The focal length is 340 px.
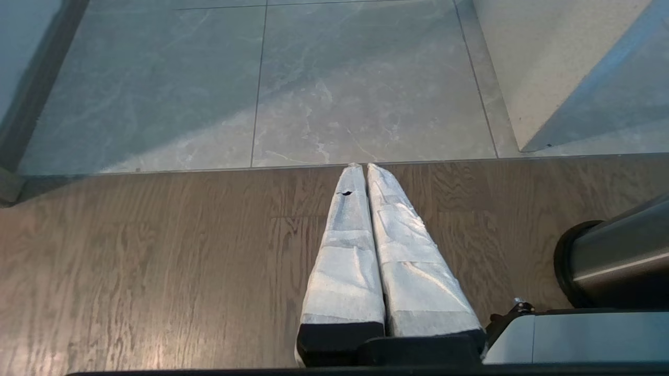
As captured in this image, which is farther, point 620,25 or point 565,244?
point 565,244

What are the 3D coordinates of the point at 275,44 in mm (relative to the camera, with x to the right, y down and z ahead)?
(-179, -458, 1038)

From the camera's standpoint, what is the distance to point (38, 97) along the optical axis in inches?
36.56

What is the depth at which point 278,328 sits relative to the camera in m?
0.687

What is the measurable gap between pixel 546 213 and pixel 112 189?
103.6cm

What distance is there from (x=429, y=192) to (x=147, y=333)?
68.1cm

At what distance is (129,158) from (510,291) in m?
0.955

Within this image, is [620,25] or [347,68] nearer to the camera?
[620,25]

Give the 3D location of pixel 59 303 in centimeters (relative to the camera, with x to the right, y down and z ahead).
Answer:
(-58.1, 23.2, 71.6)

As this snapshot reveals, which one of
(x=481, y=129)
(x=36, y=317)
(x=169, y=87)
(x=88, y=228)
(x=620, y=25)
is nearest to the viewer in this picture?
(x=620, y=25)

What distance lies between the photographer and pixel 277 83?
3.174ft

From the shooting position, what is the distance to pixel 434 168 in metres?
0.836

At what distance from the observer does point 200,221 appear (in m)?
0.789

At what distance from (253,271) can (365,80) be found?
0.601 m

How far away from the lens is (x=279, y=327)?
2.258 ft

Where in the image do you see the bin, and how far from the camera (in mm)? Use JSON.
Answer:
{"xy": [616, 251], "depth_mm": 581}

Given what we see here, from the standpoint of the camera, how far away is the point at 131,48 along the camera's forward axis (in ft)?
3.422

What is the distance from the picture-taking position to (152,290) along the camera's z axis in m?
0.723
